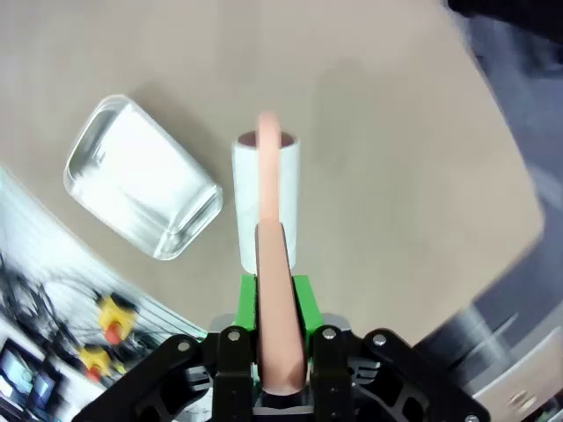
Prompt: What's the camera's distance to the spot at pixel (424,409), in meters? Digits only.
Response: 0.074

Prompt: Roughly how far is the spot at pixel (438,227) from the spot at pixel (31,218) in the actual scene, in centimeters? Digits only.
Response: 80.1

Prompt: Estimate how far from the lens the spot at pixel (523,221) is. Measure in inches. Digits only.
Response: 18.8

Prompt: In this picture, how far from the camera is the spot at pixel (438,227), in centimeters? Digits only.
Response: 46.3

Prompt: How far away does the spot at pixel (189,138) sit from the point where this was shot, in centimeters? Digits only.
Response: 37.3

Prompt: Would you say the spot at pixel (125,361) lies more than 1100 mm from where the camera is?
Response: no

